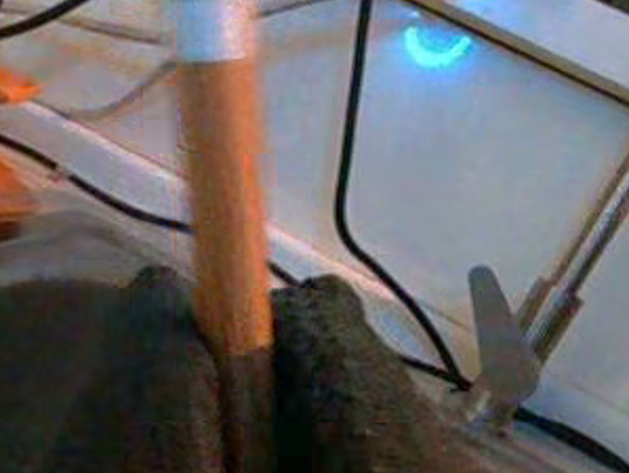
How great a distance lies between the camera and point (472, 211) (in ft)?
1.75

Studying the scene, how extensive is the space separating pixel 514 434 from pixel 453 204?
13.8 centimetres

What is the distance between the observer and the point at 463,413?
49.0 cm

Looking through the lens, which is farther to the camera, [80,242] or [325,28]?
[325,28]

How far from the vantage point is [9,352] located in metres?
0.36

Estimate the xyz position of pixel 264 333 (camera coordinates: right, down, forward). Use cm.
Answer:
(-0.5, 1.0, 8.5)

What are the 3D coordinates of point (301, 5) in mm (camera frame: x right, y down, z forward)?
(-8, -138, 510)

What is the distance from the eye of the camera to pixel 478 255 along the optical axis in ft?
1.75

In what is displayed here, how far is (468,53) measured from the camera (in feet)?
1.73

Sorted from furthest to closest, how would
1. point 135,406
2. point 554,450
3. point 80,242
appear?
point 554,450 > point 80,242 > point 135,406

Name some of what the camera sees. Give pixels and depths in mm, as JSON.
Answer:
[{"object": "slim orange-brown wooden stick", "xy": [217, 171], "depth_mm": 81}]

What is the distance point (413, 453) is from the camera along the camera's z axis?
0.226 feet

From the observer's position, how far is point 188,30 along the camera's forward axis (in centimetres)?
8.2

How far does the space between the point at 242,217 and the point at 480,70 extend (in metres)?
0.47

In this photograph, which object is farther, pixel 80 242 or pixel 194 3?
pixel 80 242

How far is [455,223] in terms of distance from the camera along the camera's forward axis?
53.5 centimetres

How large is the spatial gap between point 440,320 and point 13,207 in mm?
273

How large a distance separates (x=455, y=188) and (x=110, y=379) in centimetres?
47.3
